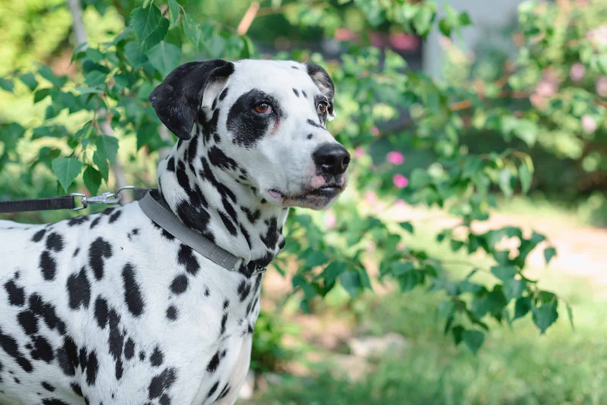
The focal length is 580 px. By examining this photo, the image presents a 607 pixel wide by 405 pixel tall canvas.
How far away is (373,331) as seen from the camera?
479 centimetres

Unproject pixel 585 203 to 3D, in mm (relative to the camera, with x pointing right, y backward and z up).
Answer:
(4262, -8703, -11)

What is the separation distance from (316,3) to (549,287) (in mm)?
3488

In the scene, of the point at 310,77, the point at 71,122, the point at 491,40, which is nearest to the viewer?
the point at 310,77

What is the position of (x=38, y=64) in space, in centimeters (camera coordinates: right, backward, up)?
(-124, -269, 64)

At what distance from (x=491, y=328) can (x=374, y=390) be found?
148 cm

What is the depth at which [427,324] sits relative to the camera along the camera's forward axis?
15.8 feet

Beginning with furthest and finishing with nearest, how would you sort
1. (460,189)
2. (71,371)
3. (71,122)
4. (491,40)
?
1. (491,40)
2. (71,122)
3. (460,189)
4. (71,371)

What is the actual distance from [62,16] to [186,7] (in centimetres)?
770

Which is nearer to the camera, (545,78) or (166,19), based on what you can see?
(166,19)

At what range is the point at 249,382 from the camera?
392 cm

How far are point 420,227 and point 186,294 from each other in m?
5.93

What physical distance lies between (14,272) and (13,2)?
8.27 m

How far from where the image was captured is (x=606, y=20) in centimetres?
757

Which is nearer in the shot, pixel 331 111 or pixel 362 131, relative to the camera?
pixel 331 111

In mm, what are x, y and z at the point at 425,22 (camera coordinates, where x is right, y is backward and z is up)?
(636, -2996, 932)

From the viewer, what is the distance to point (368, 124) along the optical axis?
3613 mm

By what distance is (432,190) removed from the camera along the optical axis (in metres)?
3.11

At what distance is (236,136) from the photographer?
1931 millimetres

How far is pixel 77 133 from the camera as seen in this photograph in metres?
2.36

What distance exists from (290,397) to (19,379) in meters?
2.17

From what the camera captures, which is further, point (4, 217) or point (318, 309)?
point (318, 309)

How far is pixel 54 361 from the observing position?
190cm
